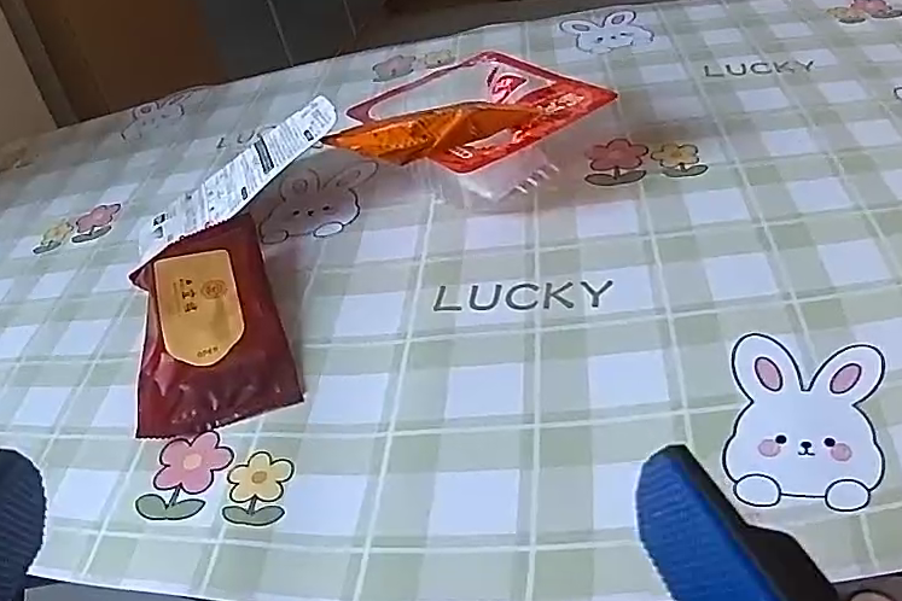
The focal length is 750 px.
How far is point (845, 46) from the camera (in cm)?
48.9
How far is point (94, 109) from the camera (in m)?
1.051
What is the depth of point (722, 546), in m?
0.082
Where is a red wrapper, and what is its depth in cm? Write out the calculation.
Pixel: (217, 362)
Endpoints: (143, 346), (275, 307)
Apparent size = √((275 - 143)² + (346 - 307)²) = 138 px
Real size ≈ 7.7 cm
Distance = focal length · real size / apparent size = 750 · 7.7 / 138 = 41.8 cm
